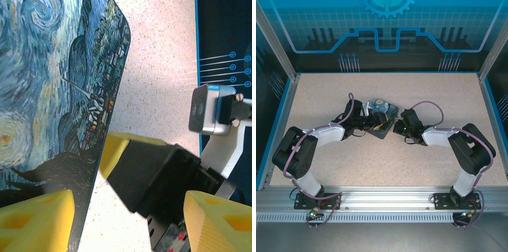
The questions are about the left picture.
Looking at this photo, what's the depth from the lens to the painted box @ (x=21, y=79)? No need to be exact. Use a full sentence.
Seen from the camera, the painted box @ (x=21, y=79) lies at a depth of 3 inches.

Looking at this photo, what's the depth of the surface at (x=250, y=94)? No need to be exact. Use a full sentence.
Seen from the camera, the surface at (x=250, y=94) lies at a depth of 24 inches.

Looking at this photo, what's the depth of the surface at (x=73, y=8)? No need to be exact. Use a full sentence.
Seen from the camera, the surface at (x=73, y=8) lies at a depth of 4 inches.

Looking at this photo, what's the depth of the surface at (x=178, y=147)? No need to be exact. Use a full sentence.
Seen from the camera, the surface at (x=178, y=147) lies at a depth of 6 inches.

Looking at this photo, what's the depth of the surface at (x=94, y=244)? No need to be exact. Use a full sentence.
Seen from the camera, the surface at (x=94, y=244) lies at a depth of 9 inches.

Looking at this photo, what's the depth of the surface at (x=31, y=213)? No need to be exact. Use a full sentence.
Seen from the camera, the surface at (x=31, y=213) lies at a depth of 3 inches.

